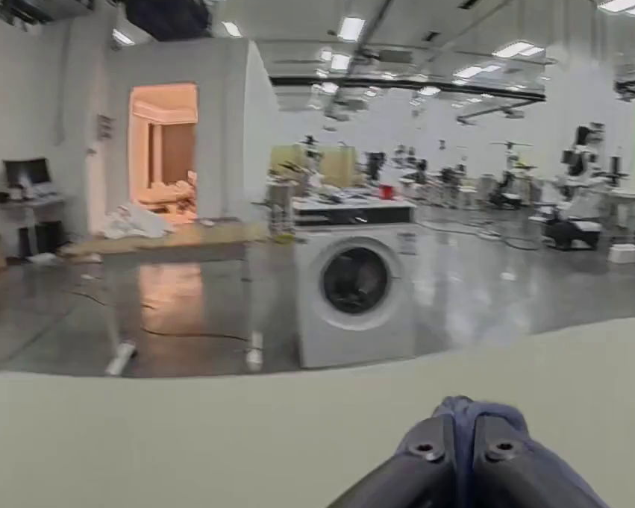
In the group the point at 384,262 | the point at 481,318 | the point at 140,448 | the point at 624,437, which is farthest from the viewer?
the point at 481,318

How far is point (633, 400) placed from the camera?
2.202 feet

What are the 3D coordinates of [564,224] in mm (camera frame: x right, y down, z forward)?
(2882, -339, 4372)

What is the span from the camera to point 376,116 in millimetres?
8053

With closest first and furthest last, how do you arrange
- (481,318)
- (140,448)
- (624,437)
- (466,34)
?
(624,437) < (140,448) < (481,318) < (466,34)

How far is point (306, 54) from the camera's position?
8614 millimetres

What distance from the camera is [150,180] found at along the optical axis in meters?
7.22

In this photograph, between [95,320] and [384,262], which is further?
[95,320]

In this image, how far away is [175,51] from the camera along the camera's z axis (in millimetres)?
6368

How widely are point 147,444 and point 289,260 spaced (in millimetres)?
4132

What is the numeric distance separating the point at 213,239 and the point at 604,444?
5.754ft

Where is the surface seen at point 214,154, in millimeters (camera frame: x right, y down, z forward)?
(-1723, -1557, 6748)

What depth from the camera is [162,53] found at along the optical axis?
6.36 metres

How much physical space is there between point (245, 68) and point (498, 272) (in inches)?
200.70

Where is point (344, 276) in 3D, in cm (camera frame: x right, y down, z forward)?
(13.5, 11.4, 218.3)

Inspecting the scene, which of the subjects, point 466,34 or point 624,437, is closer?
point 624,437

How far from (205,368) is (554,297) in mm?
2612

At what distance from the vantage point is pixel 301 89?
797.6 cm

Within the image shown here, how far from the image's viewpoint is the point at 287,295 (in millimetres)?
3552

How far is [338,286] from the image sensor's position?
2.19m

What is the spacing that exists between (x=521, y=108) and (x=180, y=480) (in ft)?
29.63

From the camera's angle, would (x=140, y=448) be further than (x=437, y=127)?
No

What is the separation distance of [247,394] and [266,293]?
2.74 meters
